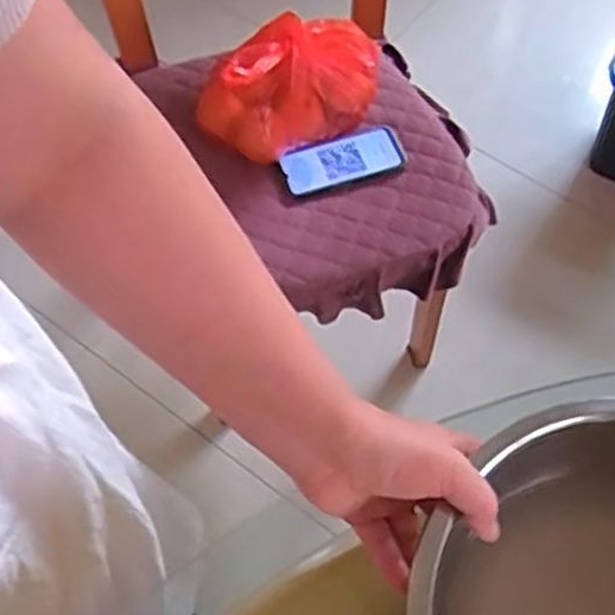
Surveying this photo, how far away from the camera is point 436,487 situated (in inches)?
17.03

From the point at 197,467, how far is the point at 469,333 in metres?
0.518

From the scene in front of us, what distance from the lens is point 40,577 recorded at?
63.4 centimetres

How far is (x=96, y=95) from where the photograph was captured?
35.9cm

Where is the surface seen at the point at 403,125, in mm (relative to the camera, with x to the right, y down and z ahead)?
(131, -249, 1113)

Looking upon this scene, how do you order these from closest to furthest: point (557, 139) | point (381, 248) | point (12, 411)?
point (12, 411) < point (381, 248) < point (557, 139)

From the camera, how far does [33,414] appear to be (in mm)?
526

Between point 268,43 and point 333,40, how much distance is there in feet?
0.371

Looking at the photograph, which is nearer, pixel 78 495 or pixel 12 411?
pixel 12 411

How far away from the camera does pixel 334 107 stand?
1.083 metres

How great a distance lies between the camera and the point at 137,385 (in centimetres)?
137.9

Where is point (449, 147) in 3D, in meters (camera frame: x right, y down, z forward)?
(0.190, -0.214, 1.093)

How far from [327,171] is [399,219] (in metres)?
0.119

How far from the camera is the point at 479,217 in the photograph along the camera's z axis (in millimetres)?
1064

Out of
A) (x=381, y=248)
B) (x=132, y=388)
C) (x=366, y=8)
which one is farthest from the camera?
(x=132, y=388)

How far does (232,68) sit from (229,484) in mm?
675

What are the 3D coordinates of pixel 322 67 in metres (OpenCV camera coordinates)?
(0.019, -0.305, 1.034)

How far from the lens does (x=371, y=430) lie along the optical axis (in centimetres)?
42.8

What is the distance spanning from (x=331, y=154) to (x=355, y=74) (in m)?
0.109

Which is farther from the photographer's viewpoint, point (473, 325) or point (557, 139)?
point (557, 139)

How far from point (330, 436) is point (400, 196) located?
0.673m

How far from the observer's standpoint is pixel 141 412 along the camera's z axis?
1364 mm

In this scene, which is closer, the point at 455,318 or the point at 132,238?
the point at 132,238
